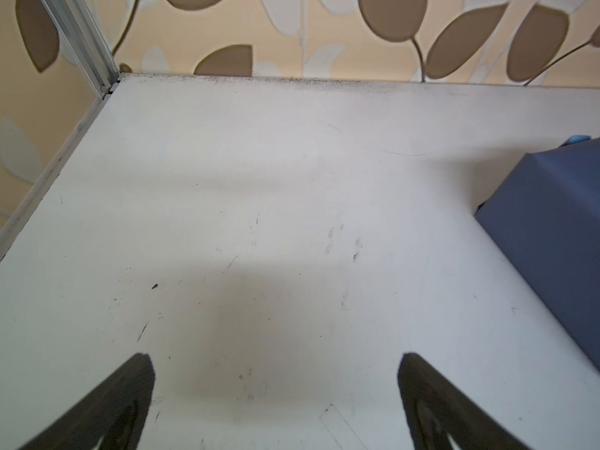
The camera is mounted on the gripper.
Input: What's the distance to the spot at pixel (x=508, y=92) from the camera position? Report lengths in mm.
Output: 388 mm
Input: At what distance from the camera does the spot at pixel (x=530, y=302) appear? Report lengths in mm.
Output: 223 mm
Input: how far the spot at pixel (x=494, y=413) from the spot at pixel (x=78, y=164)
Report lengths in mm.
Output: 431 mm
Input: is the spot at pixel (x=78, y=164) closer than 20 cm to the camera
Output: no
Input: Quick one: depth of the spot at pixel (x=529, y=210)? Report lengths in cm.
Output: 21.6 cm
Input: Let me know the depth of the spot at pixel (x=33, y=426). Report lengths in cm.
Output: 14.8 cm
